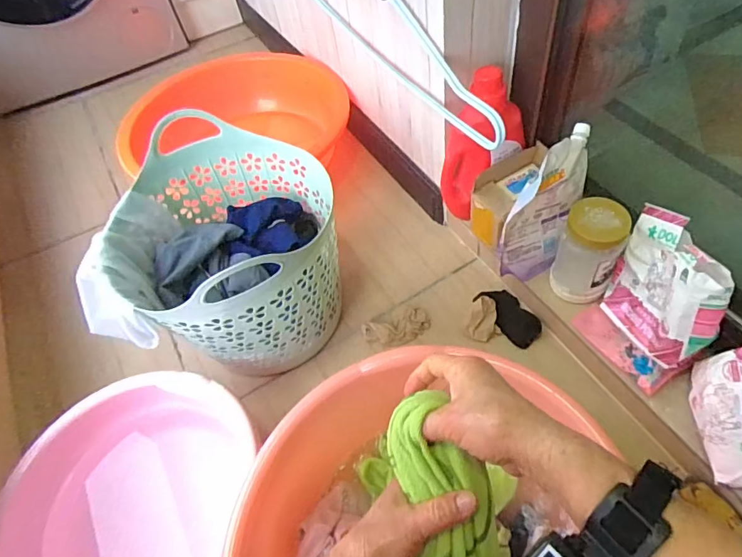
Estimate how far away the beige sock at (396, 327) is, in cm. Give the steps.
Endpoints: (366, 341), (429, 316)
True size ≈ 12.8 cm
Size in the image = √((429 − 366)² + (341 − 316)²) = 68 px
Focal length ≈ 490 px
Distance = focal length × true size / size in the image = 490 × 12.8 / 68 = 92.2 cm
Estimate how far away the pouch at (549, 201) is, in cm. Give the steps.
Endpoints: (583, 122), (514, 276)
True size ≈ 28.4 cm
Size in the image = √((583 − 514)² + (276 − 122)²) = 169 px
Distance = focal length × true size / size in the image = 490 × 28.4 / 169 = 82.3 cm
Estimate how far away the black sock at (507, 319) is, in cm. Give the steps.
Endpoints: (481, 291), (533, 343)
True size ≈ 13.4 cm
Size in the image = √((533 − 481)² + (343 − 291)²) = 74 px
Distance = focal length × true size / size in the image = 490 × 13.4 / 74 = 88.7 cm
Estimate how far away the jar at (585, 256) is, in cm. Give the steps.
Endpoints: (610, 198), (569, 302)
True size ≈ 18.7 cm
Size in the image = √((610 − 569)² + (302 − 198)²) = 112 px
Distance = focal length × true size / size in the image = 490 × 18.7 / 112 = 81.8 cm
